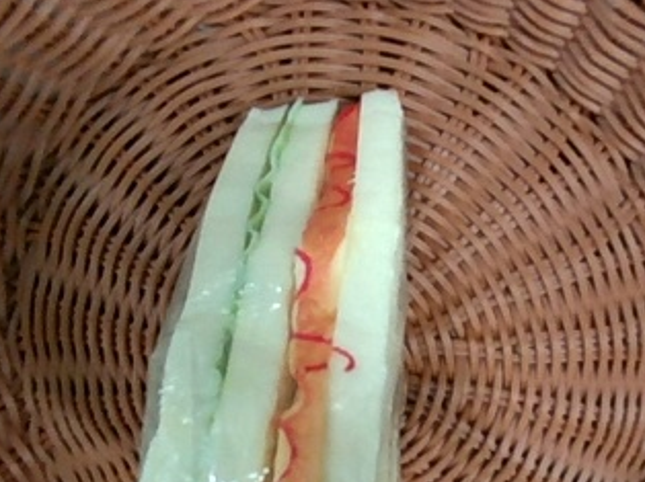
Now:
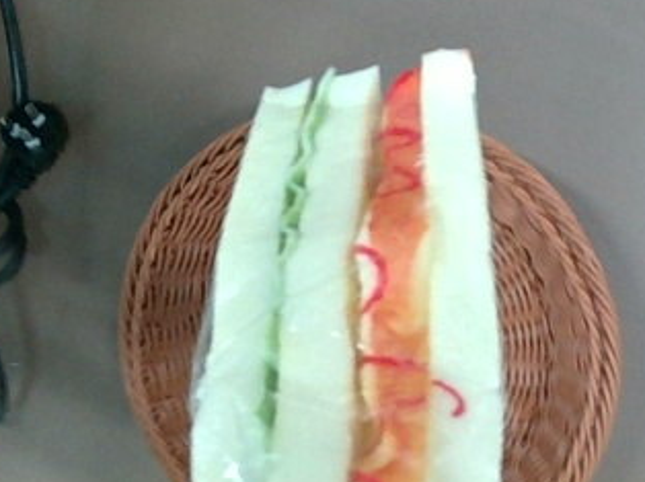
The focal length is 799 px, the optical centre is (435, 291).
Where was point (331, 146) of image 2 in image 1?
moved
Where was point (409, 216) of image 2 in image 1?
moved
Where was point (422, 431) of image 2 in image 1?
moved
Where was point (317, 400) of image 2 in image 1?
moved
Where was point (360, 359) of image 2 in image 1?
moved
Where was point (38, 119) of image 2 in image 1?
out of view
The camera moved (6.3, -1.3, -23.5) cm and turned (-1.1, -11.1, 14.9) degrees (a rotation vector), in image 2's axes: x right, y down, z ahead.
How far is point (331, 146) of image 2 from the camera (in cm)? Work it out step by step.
Same point in image 1: it moved, so can't triangulate
Estimated depth ~ 14.3 cm
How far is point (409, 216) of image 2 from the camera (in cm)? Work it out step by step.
Same point in image 1: it moved, so can't triangulate
Estimated depth ~ 12.9 cm
